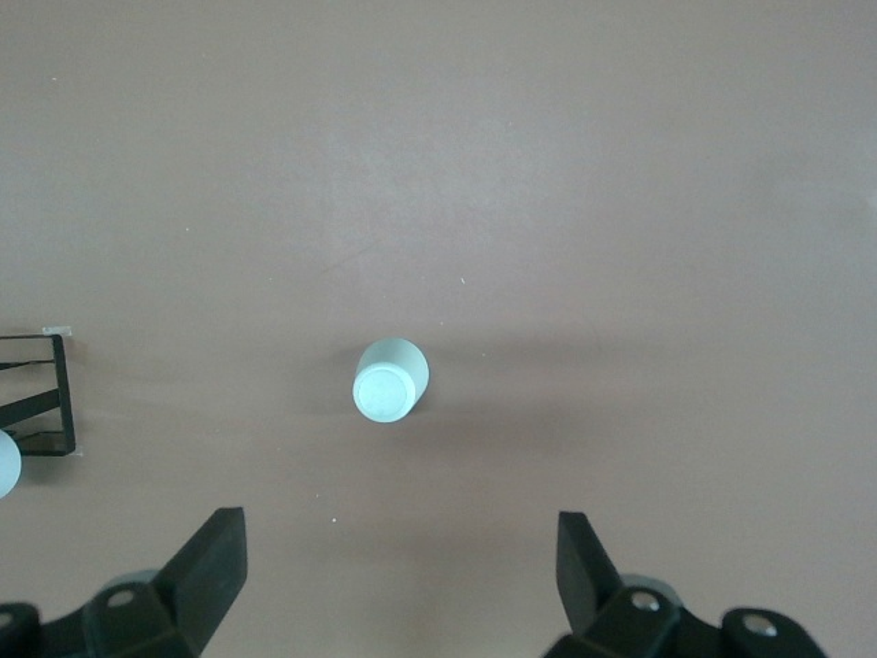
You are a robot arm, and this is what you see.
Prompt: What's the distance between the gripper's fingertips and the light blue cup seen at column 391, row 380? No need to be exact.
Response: approximately 309 mm

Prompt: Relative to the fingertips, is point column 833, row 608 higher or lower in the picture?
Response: lower

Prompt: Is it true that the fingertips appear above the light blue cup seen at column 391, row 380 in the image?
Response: no

